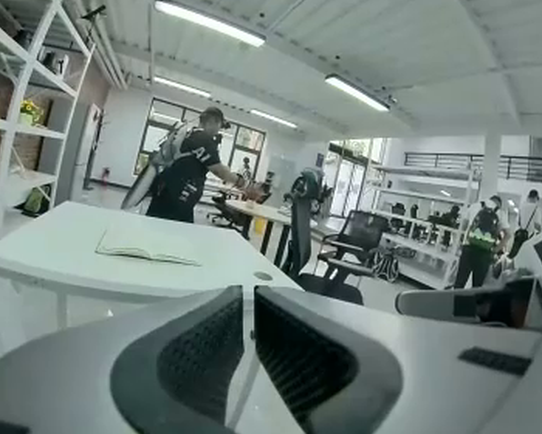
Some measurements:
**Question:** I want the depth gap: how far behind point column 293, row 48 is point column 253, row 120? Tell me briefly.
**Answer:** Estimated 2.01m.

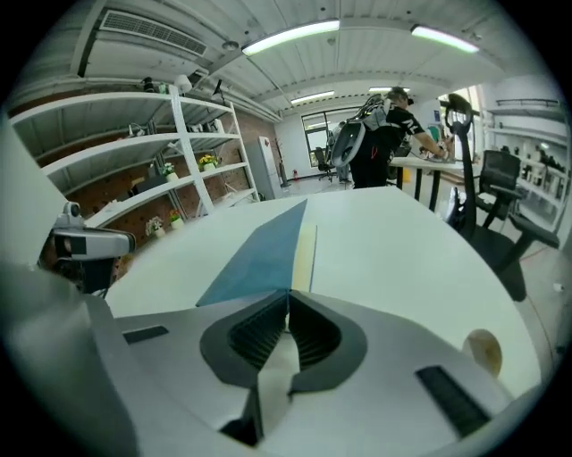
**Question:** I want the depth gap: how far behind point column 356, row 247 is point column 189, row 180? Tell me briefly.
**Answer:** Estimated 0.84m.

